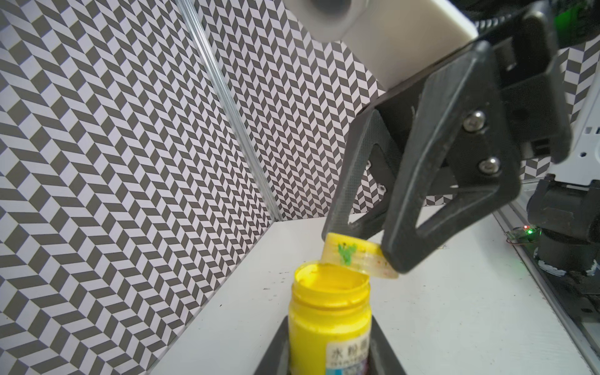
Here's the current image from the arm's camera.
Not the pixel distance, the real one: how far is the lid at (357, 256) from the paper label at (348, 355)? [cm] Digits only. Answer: 3.0
